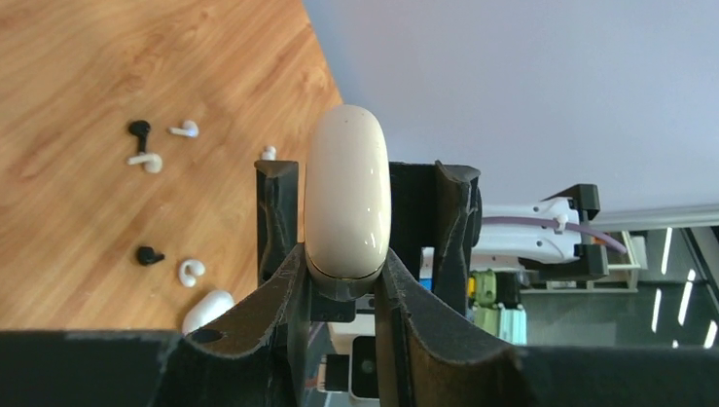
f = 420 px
Along the camera's viewing axis, the cream charging case at (x=345, y=187) is 10.1 cm out.
The camera depth at pixel (x=70, y=44) is 33.2 cm.
From the lens, the wireless bluetooth earbuds at (x=147, y=163) are about 38.4 cm away.
From the look of it, pixel (x=681, y=40) is 66.9 cm from the camera.
The depth of pixel (x=30, y=268) is 28.9 cm.
The camera is separated from pixel (x=370, y=181) by 10.3 cm.
